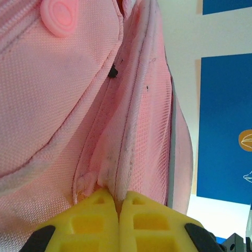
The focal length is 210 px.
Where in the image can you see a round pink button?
(60, 11)

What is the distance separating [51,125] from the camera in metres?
0.083

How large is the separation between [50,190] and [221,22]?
2.010 ft

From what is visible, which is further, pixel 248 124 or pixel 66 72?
pixel 248 124

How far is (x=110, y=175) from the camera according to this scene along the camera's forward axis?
8.9 centimetres

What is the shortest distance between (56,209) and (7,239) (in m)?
0.022

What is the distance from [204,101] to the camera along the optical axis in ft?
1.952

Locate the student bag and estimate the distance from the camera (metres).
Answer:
(27, 105), 0.075 metres

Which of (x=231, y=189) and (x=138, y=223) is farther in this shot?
(x=231, y=189)

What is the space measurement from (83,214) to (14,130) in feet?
0.125

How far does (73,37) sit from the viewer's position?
0.303ft

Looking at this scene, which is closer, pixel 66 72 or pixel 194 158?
pixel 66 72

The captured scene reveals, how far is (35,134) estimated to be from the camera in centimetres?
7.8

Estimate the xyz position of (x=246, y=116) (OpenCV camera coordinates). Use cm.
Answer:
(32.2, -2.5, 56.5)

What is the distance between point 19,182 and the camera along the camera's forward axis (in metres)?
0.072

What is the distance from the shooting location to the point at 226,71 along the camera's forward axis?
561 millimetres

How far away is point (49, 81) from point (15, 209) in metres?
0.052

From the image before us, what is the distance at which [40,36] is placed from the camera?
78 mm

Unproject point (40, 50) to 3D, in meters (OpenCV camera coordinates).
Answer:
(-0.033, -0.029, 0.079)
